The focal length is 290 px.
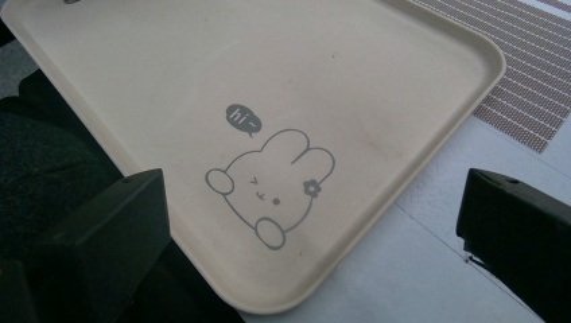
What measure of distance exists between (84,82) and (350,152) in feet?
0.715

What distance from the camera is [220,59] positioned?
243mm

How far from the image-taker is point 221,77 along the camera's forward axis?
0.233m

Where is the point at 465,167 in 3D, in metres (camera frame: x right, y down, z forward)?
(0.118, 0.004, 0.191)

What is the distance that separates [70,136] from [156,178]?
19.9 centimetres

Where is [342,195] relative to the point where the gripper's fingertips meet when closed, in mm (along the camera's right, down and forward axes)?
(27, 15, 69)

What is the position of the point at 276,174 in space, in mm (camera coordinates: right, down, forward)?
(-5, 9, 190)

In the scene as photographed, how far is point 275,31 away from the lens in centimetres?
25.7

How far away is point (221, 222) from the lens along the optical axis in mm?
176

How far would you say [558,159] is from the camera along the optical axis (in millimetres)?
192

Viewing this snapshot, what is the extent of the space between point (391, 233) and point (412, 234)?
1.2cm

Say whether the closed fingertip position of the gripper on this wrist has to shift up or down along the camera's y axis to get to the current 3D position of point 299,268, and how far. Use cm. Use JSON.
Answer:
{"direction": "down", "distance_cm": 5.3}

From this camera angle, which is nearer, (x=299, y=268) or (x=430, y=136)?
(x=299, y=268)

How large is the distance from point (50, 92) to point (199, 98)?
0.630ft

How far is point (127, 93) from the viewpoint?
22.8 cm

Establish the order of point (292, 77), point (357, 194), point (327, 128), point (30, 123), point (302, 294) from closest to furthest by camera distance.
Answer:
point (302, 294), point (357, 194), point (327, 128), point (292, 77), point (30, 123)

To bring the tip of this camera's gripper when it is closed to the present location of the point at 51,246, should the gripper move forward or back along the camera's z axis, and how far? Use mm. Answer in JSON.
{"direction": "back", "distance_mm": 59}

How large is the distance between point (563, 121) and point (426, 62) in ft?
0.335

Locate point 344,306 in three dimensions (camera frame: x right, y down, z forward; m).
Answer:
(0.031, 0.077, 0.154)

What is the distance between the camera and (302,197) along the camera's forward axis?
18.2cm

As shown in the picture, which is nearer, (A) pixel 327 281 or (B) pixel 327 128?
(A) pixel 327 281

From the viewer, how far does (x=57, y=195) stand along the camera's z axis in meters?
0.183

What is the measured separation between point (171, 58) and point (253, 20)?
0.081 m

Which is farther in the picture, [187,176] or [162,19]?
[162,19]

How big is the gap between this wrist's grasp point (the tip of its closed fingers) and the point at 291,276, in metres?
0.074

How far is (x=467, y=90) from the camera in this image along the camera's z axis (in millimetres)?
218

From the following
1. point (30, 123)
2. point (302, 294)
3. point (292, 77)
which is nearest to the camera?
point (302, 294)
